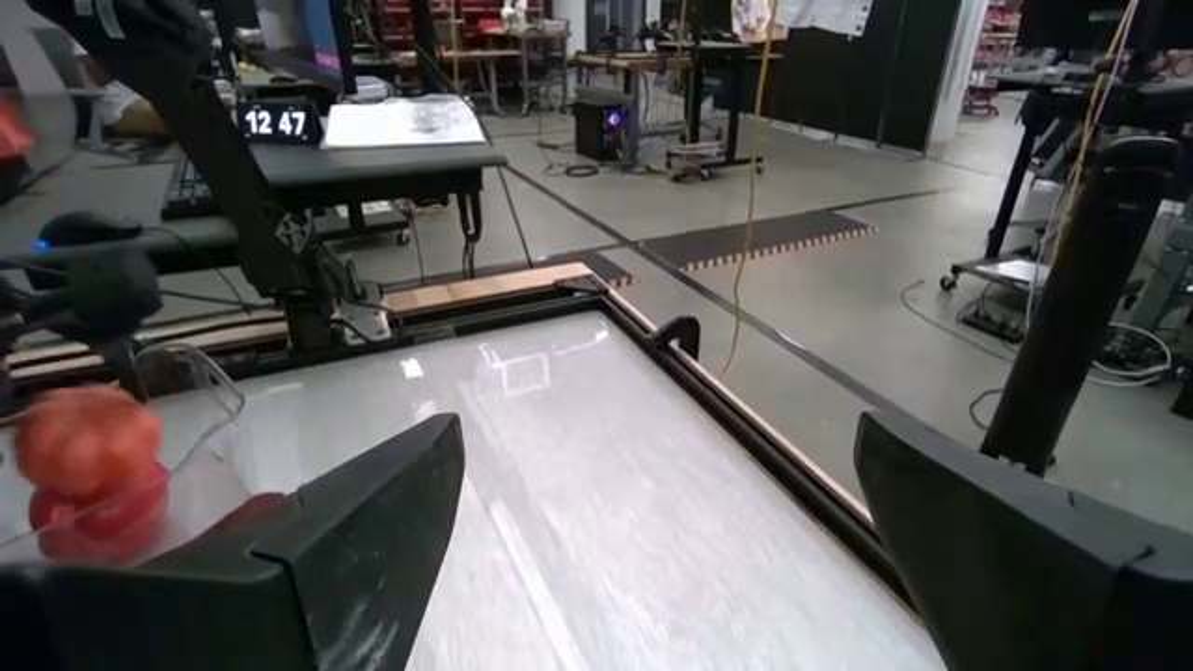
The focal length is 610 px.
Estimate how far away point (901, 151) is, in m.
5.633
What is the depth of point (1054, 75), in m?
2.411
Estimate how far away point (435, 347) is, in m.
0.751
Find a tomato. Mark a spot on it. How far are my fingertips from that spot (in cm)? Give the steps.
Where the fingertips would meet: at (662, 443), depth ~ 10.9 cm
Tomato: at (88, 431), depth ~ 40.6 cm
Ahead = object depth - fingertip depth = 40.6 - 10.9 = 29.7 cm
Right of the fingertips ~ -36.0 cm
Down from the fingertips ~ 4.3 cm
Total distance = sqrt(ahead**2 + right**2 + down**2) = sqrt(29.7**2 + (-36.0)**2 + 4.3**2) = 46.9 cm
